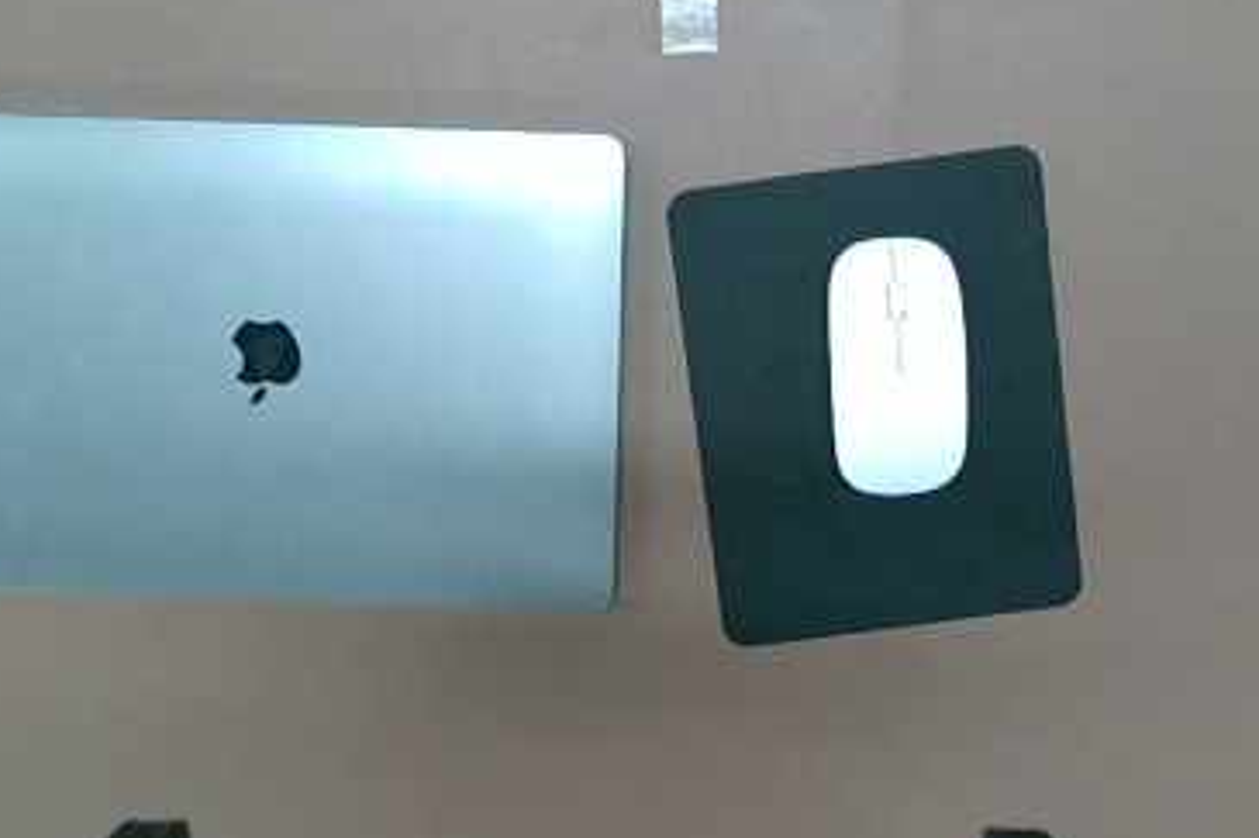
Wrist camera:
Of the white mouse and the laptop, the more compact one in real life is the white mouse.
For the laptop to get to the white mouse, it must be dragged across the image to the right.
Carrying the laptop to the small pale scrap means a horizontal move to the right in the frame.
